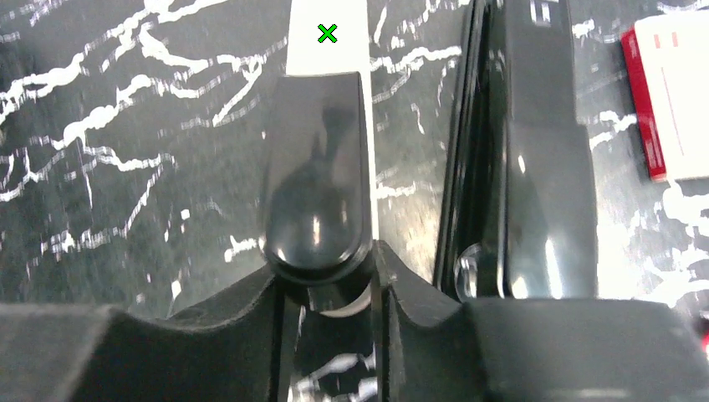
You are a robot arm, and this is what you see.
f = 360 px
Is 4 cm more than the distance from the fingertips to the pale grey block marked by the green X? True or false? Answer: false
